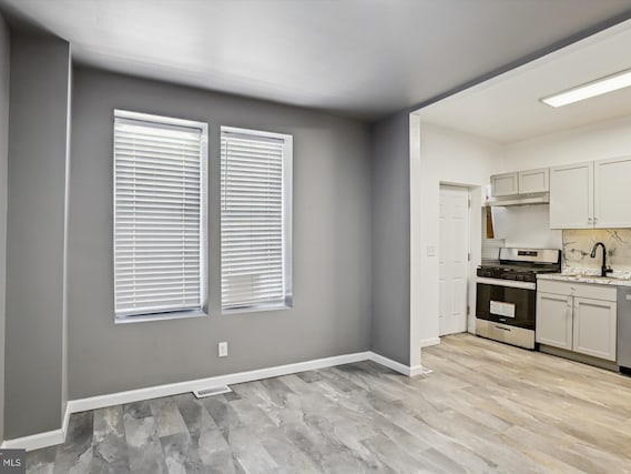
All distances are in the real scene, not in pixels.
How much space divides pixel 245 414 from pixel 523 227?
4.52 m

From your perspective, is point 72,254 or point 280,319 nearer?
point 72,254

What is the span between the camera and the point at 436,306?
4816 millimetres

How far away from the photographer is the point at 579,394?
3344 mm

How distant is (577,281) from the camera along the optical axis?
423cm

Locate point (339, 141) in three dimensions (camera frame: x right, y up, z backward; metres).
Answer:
(0.26, 1.03, -4.08)

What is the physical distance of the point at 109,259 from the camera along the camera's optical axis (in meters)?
2.91

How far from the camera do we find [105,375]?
2.90m

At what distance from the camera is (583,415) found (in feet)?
9.64

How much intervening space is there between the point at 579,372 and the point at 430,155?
9.30ft

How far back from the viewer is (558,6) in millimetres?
2119

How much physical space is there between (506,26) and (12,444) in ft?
13.1

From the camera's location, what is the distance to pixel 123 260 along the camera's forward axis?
307 cm

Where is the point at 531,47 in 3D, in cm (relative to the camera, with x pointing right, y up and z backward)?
(145, 128, -258)

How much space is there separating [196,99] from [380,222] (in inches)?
88.1

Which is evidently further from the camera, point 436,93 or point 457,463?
point 436,93

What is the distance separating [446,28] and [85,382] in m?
3.55

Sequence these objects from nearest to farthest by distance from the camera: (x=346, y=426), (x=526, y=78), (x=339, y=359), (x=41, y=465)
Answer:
(x=41, y=465) → (x=346, y=426) → (x=526, y=78) → (x=339, y=359)

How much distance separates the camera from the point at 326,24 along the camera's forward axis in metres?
2.30

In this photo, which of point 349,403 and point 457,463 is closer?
point 457,463

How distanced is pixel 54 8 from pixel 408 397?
3.67 meters

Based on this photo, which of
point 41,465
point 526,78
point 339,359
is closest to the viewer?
point 41,465

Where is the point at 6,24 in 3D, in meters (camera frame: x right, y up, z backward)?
(-1.86, 1.28, -2.21)
